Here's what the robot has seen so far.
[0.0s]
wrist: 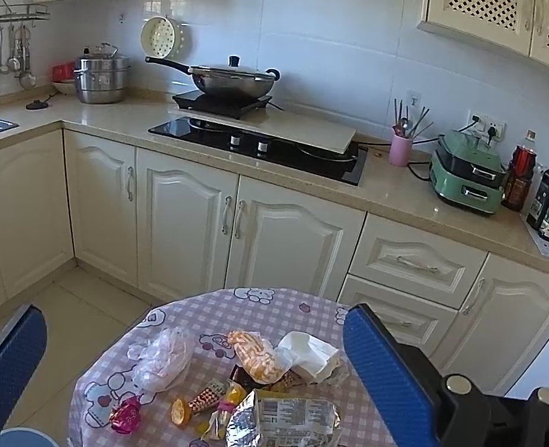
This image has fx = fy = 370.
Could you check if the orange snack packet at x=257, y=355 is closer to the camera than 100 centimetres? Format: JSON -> {"answer": true}
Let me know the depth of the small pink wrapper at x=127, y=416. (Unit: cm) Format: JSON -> {"answer_cm": 40.3}
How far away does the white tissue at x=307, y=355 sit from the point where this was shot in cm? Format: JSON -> {"answer_cm": 54.4}
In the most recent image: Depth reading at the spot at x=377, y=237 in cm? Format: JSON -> {"answer_cm": 105.4}
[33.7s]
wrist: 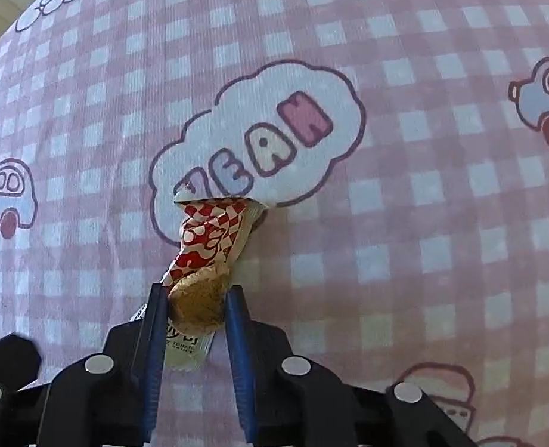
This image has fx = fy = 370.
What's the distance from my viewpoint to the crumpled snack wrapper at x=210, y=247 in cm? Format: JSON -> {"answer_cm": 12.9}
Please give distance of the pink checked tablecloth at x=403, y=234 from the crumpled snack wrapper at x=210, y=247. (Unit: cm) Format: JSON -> {"answer_cm": 6.9}
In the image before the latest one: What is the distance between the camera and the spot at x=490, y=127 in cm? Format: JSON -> {"answer_cm": 128.5}
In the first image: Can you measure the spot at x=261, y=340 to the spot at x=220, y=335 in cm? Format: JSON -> {"answer_cm": 9.0}
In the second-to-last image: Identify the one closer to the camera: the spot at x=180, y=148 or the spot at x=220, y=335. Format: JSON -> {"answer": "spot at x=220, y=335"}
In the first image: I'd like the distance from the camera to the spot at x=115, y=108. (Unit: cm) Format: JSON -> {"answer_cm": 148.4}
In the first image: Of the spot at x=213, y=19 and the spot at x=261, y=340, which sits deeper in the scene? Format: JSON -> {"answer": "spot at x=213, y=19"}
